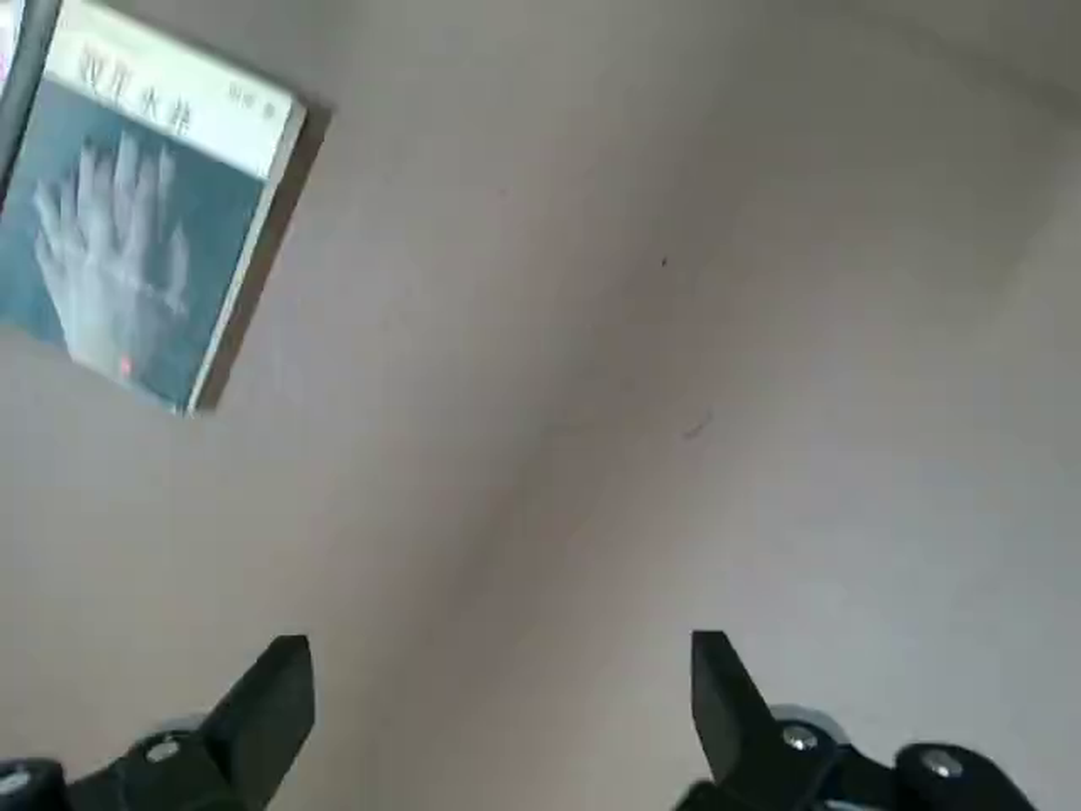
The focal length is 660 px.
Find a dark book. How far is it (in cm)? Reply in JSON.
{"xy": [144, 235], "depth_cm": 41.5}
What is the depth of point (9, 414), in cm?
45.3
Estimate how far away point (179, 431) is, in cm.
43.6
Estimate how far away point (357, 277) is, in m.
0.40
